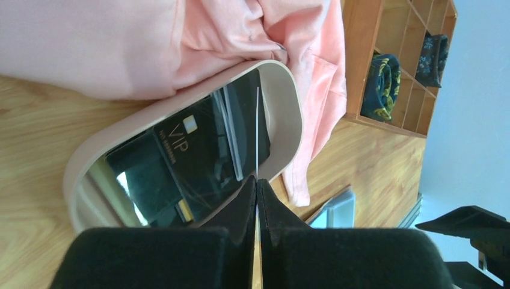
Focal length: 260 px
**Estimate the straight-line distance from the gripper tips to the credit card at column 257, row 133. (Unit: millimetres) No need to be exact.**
102 mm

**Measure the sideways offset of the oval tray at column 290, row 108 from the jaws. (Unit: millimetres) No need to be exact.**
28 mm to the right

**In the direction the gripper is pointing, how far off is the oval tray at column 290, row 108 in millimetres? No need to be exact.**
105 mm

